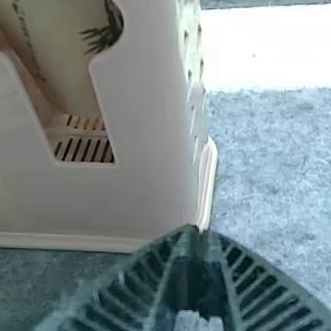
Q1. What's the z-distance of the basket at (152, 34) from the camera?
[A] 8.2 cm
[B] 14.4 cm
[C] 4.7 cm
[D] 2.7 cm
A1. [B]

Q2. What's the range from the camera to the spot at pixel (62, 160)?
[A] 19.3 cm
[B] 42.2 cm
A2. [A]

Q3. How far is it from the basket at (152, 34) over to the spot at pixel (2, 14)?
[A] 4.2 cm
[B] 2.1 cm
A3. [A]

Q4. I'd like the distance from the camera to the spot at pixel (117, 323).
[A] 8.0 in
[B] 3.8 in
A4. [B]

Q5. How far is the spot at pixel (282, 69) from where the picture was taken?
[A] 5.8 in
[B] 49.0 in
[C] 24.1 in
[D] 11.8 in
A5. [D]

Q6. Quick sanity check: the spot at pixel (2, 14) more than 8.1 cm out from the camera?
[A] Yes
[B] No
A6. [A]

